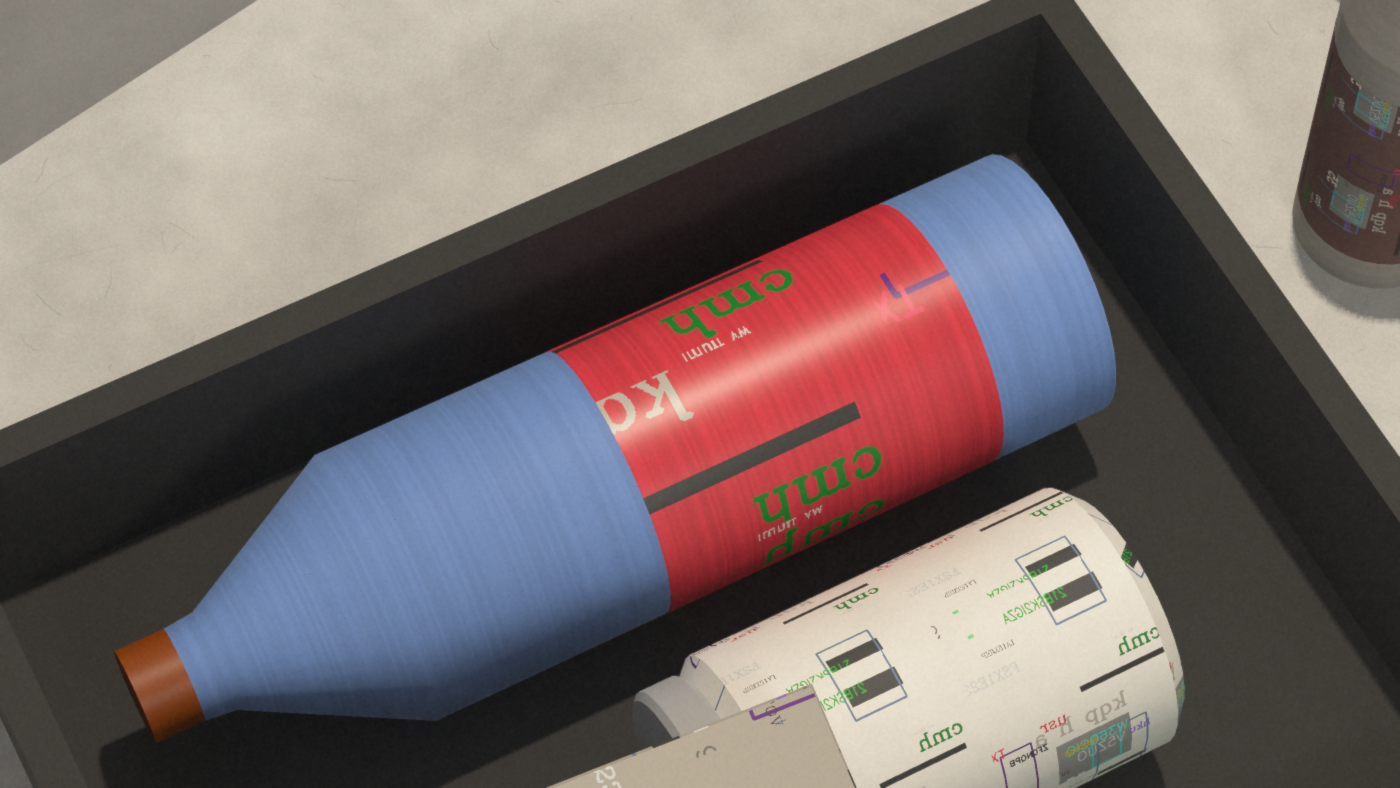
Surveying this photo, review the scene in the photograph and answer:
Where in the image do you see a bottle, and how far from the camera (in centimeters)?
[649,463], 107.3 centimeters

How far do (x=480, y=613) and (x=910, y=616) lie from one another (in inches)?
4.95

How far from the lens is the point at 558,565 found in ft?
3.502

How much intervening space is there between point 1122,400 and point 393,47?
0.927 ft

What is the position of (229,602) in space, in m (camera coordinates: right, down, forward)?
(-0.138, 0.061, 1.072)

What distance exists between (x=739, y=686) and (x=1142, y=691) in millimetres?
118

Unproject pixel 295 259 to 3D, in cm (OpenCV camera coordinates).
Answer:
(-13.5, -4.5, 121.3)

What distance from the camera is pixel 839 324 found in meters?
1.091

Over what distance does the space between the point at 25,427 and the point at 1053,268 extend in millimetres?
314

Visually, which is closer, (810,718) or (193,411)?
(810,718)

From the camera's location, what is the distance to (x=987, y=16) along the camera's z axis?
116.8 centimetres

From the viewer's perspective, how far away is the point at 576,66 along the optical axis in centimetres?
125.2

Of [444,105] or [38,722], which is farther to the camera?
[444,105]

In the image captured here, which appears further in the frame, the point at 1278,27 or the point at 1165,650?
the point at 1278,27

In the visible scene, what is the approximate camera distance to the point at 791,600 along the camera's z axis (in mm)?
1142

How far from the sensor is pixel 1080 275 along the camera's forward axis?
110.6 cm

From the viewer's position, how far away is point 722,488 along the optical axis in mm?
1079

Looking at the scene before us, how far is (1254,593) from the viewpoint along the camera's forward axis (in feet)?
3.747
